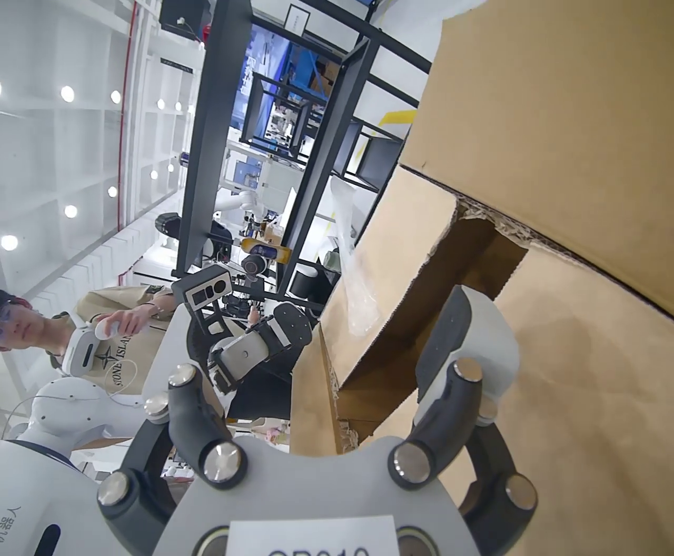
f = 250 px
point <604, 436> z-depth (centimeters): 8
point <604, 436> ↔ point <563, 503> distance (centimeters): 3
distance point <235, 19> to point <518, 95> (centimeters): 77
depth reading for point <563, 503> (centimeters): 8
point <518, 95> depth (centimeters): 13
